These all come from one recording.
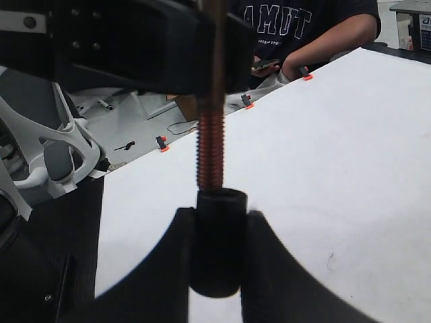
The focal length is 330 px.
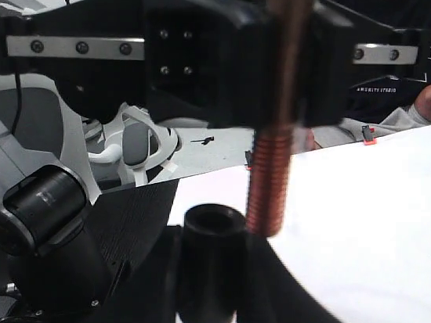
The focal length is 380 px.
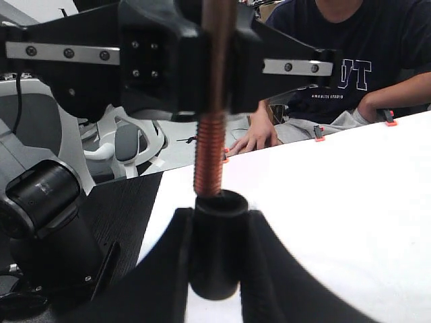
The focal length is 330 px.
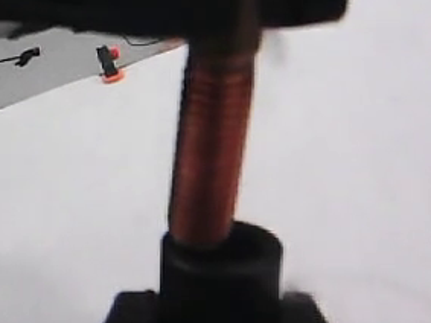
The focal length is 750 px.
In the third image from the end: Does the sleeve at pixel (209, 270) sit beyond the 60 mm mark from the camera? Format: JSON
{"answer": true}
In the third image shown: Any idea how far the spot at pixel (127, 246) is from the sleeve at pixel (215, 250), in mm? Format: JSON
{"answer_mm": 444}
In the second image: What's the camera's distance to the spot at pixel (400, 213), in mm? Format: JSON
{"answer_mm": 458}
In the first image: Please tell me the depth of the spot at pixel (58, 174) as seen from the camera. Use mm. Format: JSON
{"answer_mm": 1002}
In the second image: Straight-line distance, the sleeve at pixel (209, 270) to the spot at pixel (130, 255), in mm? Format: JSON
{"answer_mm": 449}
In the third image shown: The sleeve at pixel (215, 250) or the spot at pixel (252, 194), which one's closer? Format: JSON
{"answer": "sleeve at pixel (215, 250)"}
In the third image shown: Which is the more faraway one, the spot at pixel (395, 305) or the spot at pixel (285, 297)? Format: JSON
{"answer": "spot at pixel (395, 305)"}
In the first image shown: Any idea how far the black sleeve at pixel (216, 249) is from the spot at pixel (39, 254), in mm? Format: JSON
{"answer_mm": 397}
